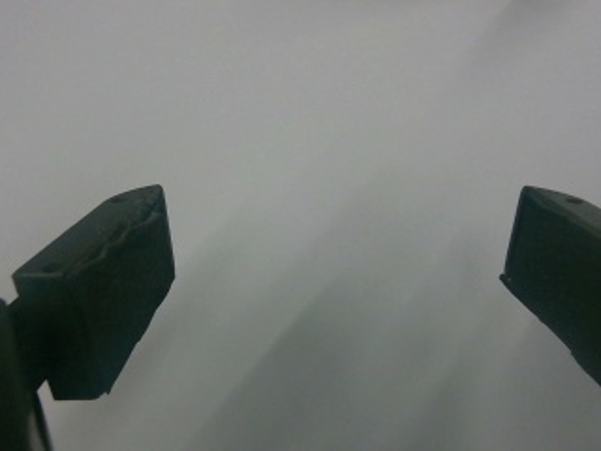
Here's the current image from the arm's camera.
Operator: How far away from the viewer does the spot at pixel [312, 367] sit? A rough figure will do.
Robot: 5 in
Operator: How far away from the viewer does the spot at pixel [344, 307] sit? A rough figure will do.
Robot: 5 in
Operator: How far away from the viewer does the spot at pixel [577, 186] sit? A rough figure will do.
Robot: 5 in
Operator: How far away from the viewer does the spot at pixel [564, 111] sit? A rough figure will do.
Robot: 6 in
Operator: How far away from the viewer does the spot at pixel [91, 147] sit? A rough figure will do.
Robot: 7 in
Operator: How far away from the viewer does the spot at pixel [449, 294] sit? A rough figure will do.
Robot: 5 in
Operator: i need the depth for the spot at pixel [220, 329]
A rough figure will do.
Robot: 5 in
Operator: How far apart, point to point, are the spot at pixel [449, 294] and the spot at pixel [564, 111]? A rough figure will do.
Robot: 4 in
